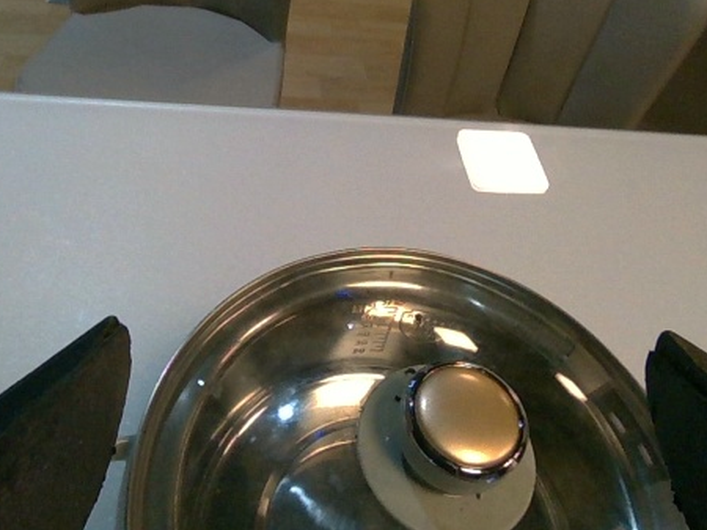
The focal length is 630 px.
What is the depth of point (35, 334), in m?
0.449
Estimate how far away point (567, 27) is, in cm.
108.2
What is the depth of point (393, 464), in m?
0.228
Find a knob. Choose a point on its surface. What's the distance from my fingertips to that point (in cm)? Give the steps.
Where the fingertips would meet: at (383, 346), depth ~ 10.2 cm
Knob: at (464, 419), depth ~ 21.8 cm
Ahead = object depth - fingertip depth = 21.8 - 10.2 = 11.6 cm
Right of the fingertips ~ 3.8 cm
Down from the fingertips ~ 5.0 cm
Distance = sqrt(ahead**2 + right**2 + down**2) = sqrt(11.6**2 + 3.8**2 + 5.0**2) = 13.2 cm
